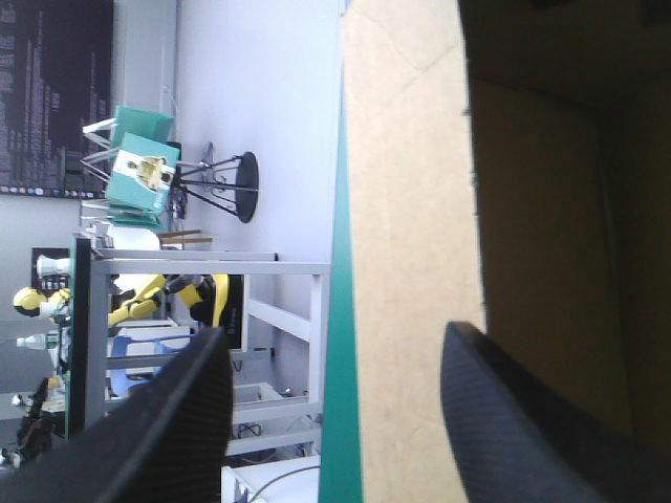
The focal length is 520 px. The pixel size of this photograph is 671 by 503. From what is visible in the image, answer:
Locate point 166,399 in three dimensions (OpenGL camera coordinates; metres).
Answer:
(-0.027, -0.028, -0.085)

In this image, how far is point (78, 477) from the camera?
64 millimetres

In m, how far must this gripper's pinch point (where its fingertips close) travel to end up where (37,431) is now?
2.96

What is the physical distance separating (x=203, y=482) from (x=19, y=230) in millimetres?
5779

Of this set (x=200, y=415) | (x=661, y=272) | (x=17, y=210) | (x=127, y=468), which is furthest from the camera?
(x=17, y=210)

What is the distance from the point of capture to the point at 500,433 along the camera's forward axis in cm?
8.4

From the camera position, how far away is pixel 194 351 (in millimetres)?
101

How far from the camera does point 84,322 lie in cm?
215.4

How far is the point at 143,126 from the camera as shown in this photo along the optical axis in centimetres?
446.4

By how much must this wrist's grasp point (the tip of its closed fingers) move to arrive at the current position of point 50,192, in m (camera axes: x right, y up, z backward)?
(-2.774, 0.361, -5.061)

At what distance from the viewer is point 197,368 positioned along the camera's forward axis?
0.313 ft

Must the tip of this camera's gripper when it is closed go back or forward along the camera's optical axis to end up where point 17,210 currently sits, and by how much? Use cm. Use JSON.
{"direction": "forward", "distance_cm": 493.6}

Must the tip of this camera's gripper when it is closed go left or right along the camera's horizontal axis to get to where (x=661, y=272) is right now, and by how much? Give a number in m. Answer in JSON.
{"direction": "right", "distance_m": 0.174}

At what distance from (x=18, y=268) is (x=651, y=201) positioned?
18.707 feet

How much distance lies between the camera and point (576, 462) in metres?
0.07

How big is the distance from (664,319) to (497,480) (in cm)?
24.2

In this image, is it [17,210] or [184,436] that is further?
[17,210]

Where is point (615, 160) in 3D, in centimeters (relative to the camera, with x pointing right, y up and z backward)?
(16.5, 3.8, -30.4)

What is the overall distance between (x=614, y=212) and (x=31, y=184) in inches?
225.62

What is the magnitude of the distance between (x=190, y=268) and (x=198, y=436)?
2157 mm

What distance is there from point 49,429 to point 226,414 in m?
2.97

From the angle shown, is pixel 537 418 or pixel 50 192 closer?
pixel 537 418

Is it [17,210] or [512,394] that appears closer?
[512,394]

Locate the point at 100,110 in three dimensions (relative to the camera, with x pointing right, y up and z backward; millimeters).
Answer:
(-2345, 1171, -5311)

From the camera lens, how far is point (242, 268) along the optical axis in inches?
89.25

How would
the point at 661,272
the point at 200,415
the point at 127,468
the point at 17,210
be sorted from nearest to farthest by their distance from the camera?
the point at 127,468
the point at 200,415
the point at 661,272
the point at 17,210

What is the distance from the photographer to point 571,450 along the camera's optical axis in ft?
0.23
